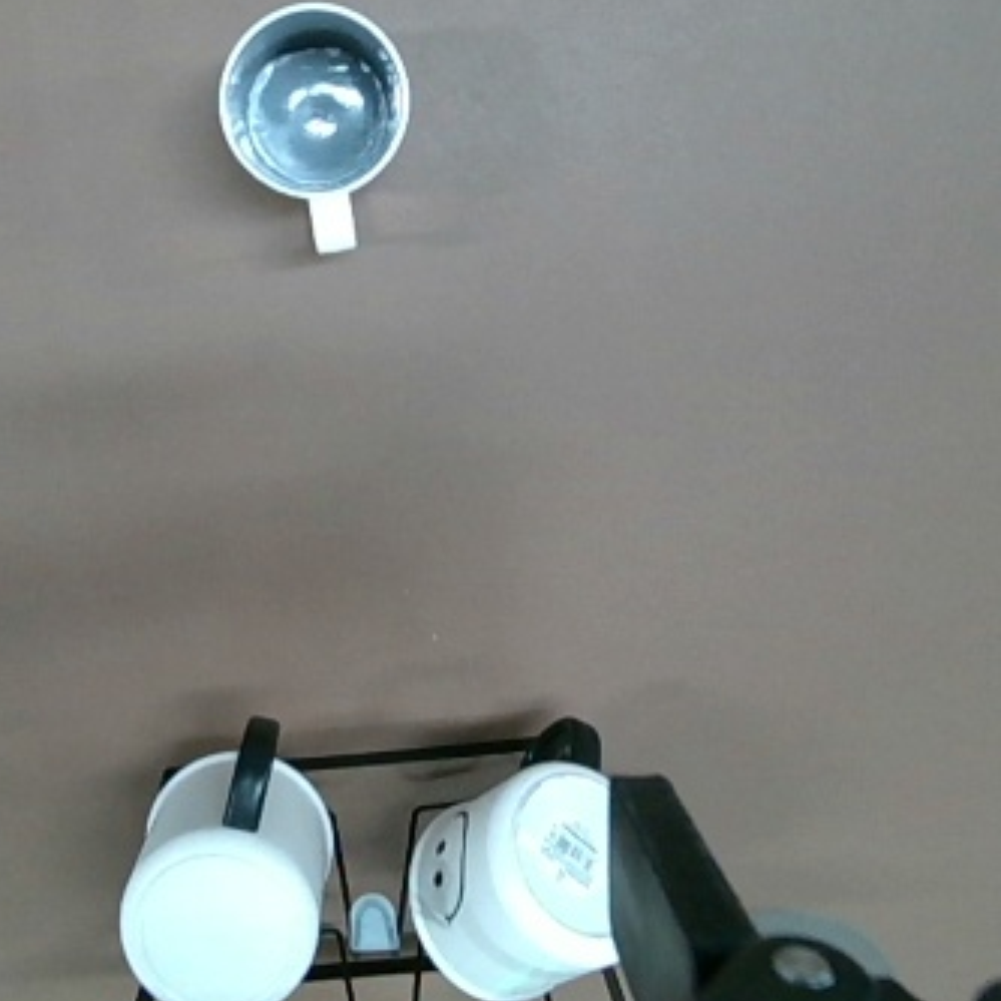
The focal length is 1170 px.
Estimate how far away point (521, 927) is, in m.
0.487
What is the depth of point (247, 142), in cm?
53.0
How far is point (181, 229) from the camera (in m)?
0.604
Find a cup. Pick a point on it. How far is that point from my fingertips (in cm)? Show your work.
Where the fingertips would meet: pixel (267, 801), depth: about 16.4 cm
Cup: pixel (238, 846), depth: about 50.3 cm
Forward = object depth - fingertip depth = 50.3 - 16.4 = 33.9 cm
Right of the fingertips: about -3.5 cm
Down from the fingertips: about 14.4 cm
Straight-line distance = sqrt(forward^2 + right^2 + down^2) = sqrt(33.9^2 + (-3.5)^2 + 14.4^2) = 37.0 cm
